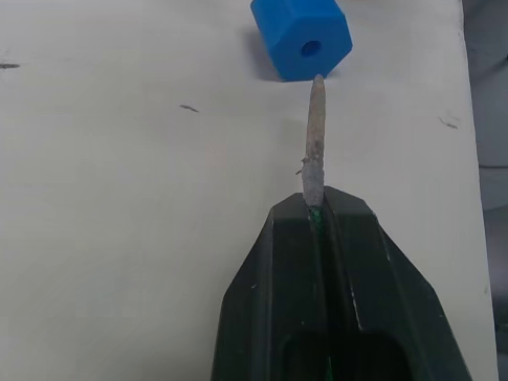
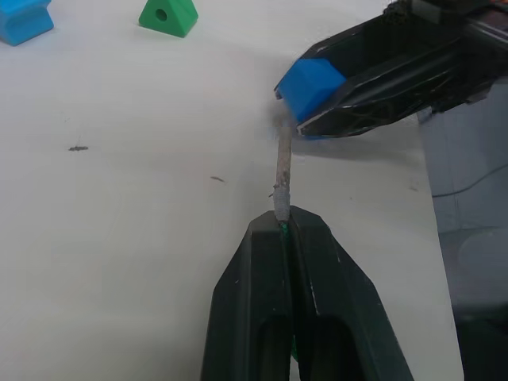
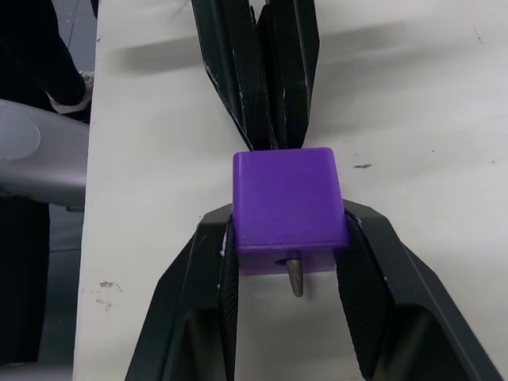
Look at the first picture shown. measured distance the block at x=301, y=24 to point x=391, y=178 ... 60 millimetres.
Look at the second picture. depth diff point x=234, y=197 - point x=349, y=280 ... 72 millimetres.
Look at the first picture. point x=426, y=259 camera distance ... 123 millimetres.
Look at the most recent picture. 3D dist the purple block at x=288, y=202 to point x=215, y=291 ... 31 millimetres.
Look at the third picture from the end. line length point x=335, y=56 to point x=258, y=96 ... 33 millimetres.
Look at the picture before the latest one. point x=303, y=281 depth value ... 64 millimetres.
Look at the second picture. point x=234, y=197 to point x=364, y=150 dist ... 77 millimetres.
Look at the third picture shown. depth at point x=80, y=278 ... 101 millimetres.
